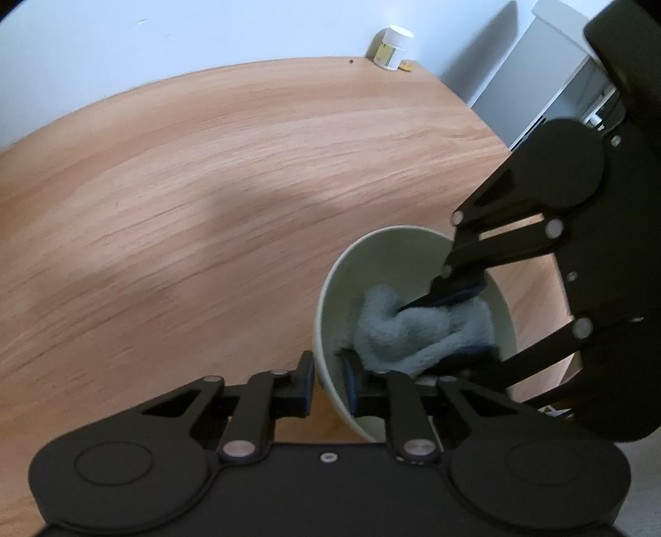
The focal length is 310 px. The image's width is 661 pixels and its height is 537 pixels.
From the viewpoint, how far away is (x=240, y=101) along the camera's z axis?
0.252 metres

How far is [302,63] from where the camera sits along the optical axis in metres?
0.315

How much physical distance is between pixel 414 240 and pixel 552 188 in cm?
8.4

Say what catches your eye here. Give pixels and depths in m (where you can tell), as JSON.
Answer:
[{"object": "pale green bowl", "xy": [413, 256], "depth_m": 0.174}, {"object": "cloth", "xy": [413, 331]}, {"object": "wooden table", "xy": [207, 186], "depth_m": 0.203}, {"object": "small white-lidded jar", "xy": [393, 48], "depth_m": 0.336}]

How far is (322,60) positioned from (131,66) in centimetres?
24.3

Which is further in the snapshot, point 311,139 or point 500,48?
point 500,48

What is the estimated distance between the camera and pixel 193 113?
0.755ft

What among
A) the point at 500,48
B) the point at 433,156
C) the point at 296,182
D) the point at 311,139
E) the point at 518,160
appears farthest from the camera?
the point at 500,48

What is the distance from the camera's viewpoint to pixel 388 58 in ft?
1.160

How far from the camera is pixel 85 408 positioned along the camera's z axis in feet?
0.395

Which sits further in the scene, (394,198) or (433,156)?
(433,156)

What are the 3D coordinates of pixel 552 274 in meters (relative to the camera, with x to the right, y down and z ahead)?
(0.259, -0.008, 0.288)

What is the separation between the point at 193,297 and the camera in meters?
0.169

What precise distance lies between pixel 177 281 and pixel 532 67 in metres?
0.632

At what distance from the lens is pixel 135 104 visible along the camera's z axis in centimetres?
21.8

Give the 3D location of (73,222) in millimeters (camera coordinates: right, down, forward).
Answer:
(-182, -42, 160)

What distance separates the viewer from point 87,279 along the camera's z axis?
0.150 meters

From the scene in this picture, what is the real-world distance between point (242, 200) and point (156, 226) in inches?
2.50
